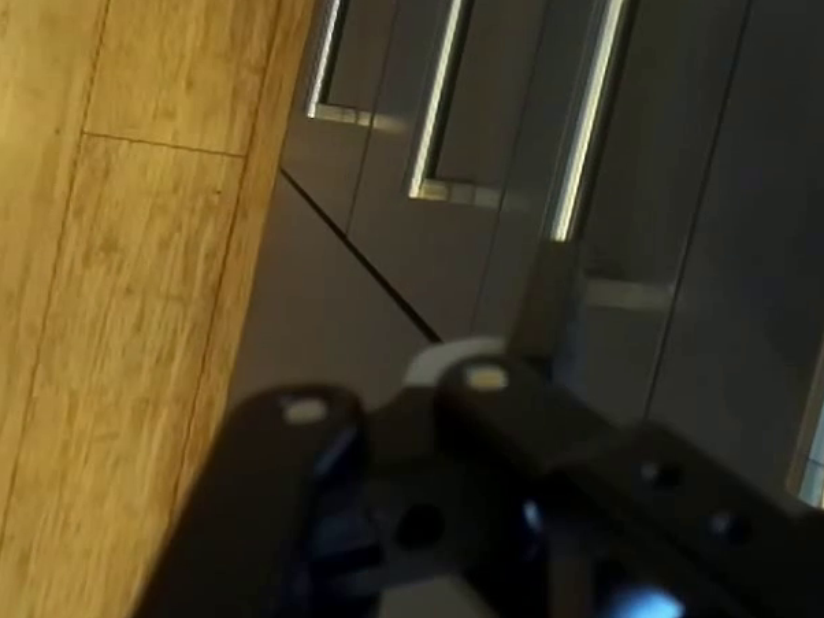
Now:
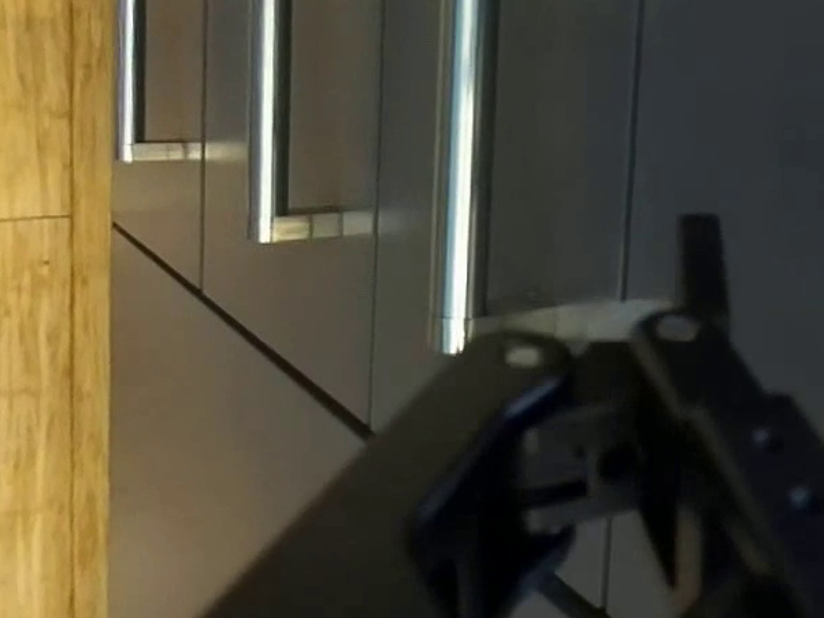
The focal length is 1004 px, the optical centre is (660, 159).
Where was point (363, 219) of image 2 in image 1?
[492, 195]
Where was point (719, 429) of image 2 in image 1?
on the gripper
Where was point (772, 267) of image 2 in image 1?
[788, 272]
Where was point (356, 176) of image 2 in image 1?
[493, 159]
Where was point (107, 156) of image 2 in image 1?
[286, 112]
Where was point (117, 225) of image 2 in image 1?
[283, 170]
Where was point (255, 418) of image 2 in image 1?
[369, 346]
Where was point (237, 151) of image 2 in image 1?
[400, 125]
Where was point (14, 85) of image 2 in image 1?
[225, 39]
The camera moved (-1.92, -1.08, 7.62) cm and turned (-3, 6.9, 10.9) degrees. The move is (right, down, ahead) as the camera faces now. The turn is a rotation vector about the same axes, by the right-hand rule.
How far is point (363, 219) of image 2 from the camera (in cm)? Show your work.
In image 1: (492, 195)
Lens distortion: small
Corrected for the turn = (492, 195) rotated by (3, -6.9, -10.9) degrees = (371, 187)
Parallax in y = 187 - 219 = -32 px
Pixels from centre = 187 - 159 = 28 px
Depth = (focal length × move down - pixels from centre × move ahead) / parallax = (1004 × (-1.08) - 28 × 7.62) / (-32) = (-1084.32 - 213.36) / (-32) = -1297.68 / (-32) = 40.6 cm
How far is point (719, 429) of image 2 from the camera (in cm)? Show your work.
In image 1: it moves with the camera, so can't triangulate
Depth ≈ 9.7 cm
